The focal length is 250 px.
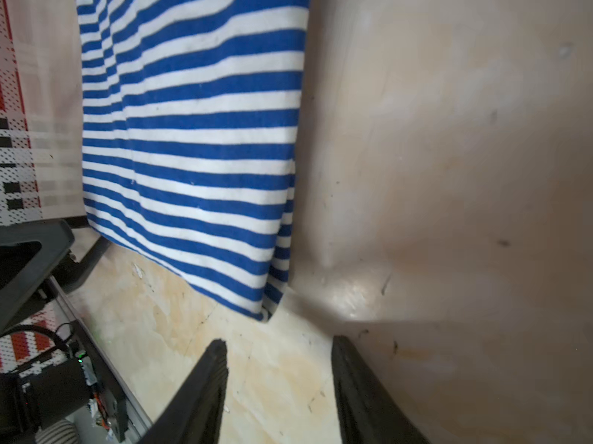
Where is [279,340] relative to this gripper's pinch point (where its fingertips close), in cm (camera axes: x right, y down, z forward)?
(0.0, 0.4, 2.3)

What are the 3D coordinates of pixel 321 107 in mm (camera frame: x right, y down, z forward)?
(8, -37, 86)

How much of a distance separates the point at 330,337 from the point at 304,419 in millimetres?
46

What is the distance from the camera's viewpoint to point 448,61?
0.066m

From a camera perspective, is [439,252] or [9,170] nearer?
[439,252]

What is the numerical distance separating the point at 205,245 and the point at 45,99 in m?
0.390

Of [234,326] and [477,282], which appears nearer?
[477,282]

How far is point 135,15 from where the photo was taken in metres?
0.101

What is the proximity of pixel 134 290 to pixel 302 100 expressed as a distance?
22.1 centimetres

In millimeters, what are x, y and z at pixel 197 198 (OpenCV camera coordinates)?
(-41, -9, 99)

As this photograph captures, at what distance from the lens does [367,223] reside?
0.277 feet

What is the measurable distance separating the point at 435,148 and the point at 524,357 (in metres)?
0.055

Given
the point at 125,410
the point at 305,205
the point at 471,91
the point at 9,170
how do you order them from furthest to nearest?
the point at 9,170 → the point at 125,410 → the point at 305,205 → the point at 471,91

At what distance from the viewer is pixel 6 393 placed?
253 millimetres

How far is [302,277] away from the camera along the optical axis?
10.4 centimetres

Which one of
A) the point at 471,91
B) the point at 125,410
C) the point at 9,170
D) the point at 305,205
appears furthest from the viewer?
the point at 9,170

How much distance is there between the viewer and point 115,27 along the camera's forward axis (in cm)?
11.5

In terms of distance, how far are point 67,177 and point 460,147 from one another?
1.330 ft

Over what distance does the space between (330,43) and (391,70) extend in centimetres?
2.3

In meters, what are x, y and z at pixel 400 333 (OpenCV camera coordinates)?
(0.034, 0.034, 0.085)

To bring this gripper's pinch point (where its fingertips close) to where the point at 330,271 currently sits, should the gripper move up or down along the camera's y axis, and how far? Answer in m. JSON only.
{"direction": "up", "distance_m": 0.031}

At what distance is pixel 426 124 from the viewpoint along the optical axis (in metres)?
0.071

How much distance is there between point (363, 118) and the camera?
7.9 centimetres

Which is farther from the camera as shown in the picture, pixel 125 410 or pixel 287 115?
pixel 125 410

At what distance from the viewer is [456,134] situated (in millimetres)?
67

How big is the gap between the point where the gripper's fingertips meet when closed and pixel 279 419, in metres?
0.056

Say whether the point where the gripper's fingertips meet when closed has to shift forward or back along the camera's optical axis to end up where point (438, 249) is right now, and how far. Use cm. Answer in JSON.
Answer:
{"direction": "back", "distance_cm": 2.0}
